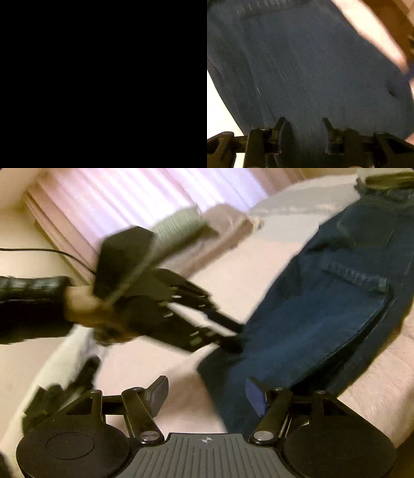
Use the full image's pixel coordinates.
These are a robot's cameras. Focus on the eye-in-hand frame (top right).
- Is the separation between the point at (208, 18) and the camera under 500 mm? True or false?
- True.
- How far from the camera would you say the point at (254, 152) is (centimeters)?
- 7.5 cm.
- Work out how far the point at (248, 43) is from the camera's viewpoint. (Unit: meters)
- 0.223 m.
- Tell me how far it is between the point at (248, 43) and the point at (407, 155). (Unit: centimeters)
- 22.3 cm.
